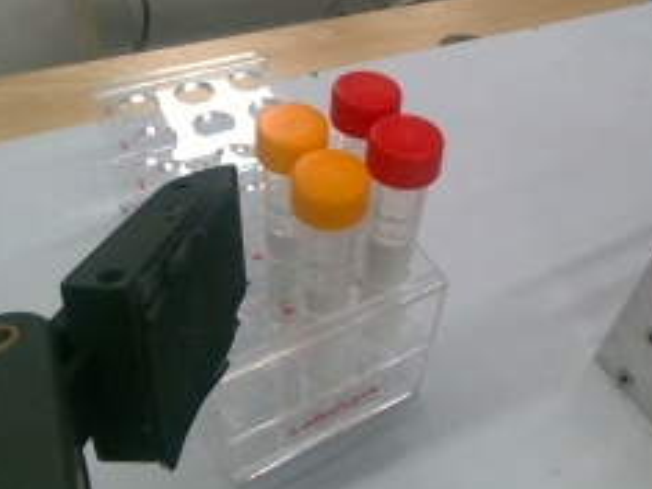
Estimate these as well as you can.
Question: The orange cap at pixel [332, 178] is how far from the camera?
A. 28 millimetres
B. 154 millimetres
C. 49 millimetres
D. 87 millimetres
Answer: B. 154 millimetres

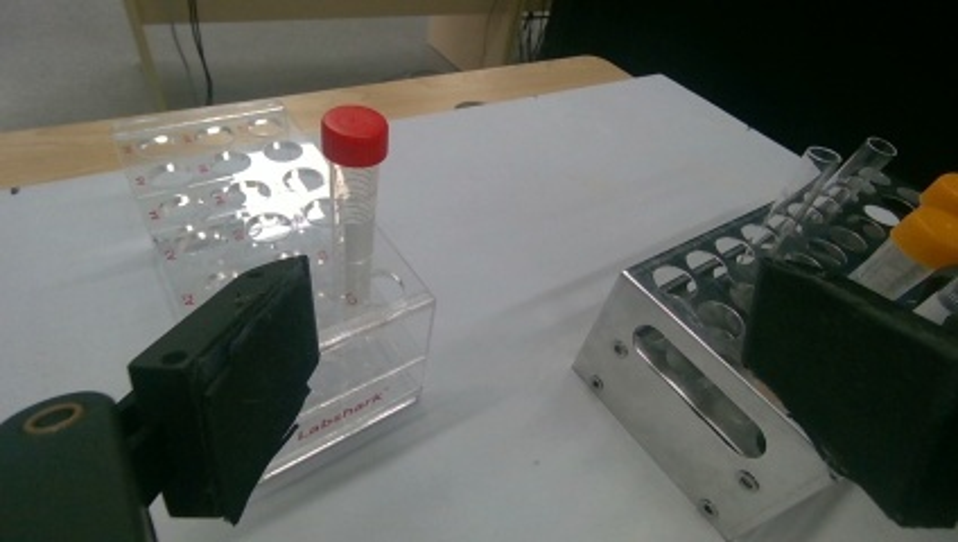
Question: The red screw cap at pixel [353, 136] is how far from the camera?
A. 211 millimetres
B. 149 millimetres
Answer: B. 149 millimetres

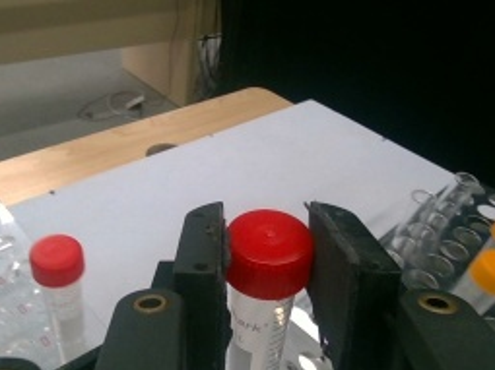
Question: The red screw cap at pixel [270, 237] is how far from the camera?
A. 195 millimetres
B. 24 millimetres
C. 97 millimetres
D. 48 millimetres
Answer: C. 97 millimetres

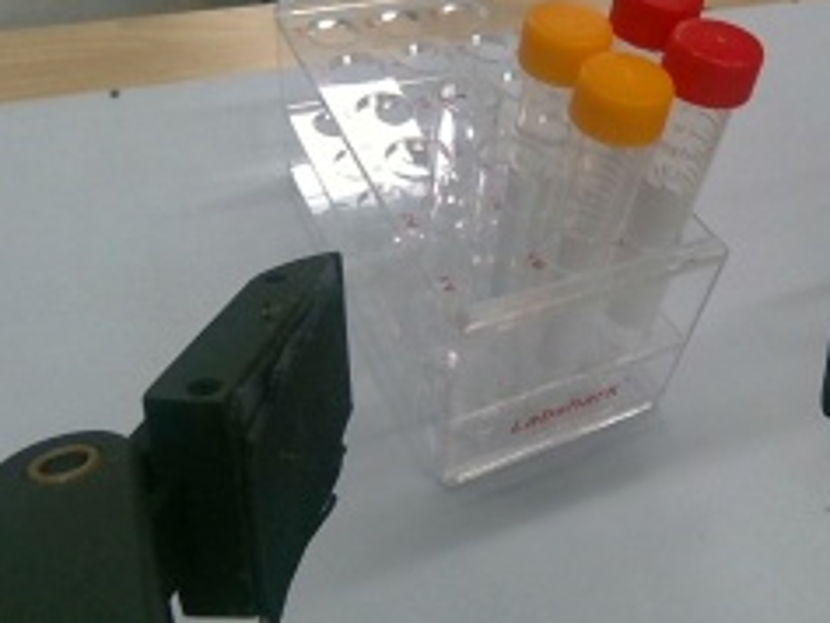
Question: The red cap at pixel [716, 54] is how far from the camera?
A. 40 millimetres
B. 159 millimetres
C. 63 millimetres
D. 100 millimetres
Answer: B. 159 millimetres

